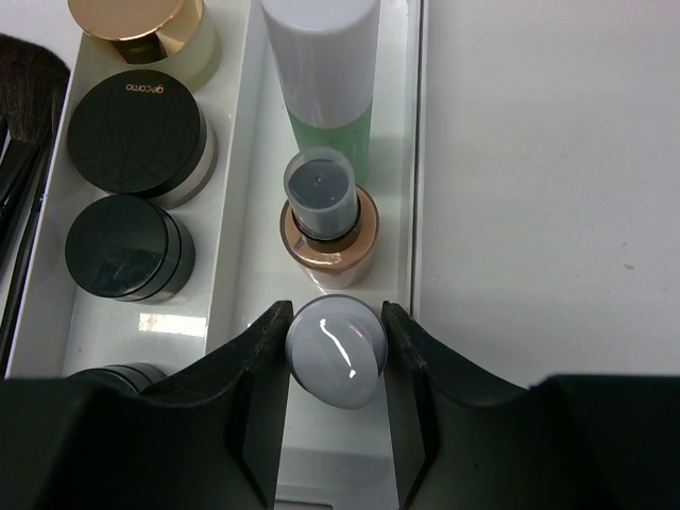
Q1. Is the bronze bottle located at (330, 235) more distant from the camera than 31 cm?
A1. no

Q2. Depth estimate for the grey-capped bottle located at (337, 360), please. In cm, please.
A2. Somewhere near 11.0 cm.

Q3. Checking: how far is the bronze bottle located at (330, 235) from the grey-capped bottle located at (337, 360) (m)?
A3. I get 0.040 m.

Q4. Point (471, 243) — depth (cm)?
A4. Roughly 20.5 cm.

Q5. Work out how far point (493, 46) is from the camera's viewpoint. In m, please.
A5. Approximately 0.227 m.

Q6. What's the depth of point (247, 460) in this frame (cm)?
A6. 8.0 cm.

